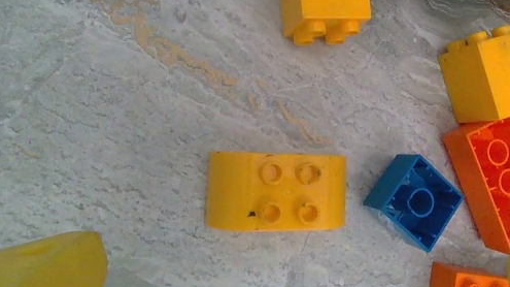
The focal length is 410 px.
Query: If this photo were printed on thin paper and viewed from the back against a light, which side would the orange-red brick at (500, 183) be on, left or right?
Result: left
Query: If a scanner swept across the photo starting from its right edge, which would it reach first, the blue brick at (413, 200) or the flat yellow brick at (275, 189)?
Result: the blue brick
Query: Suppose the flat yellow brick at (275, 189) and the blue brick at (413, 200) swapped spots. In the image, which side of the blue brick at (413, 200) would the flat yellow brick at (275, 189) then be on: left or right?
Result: right
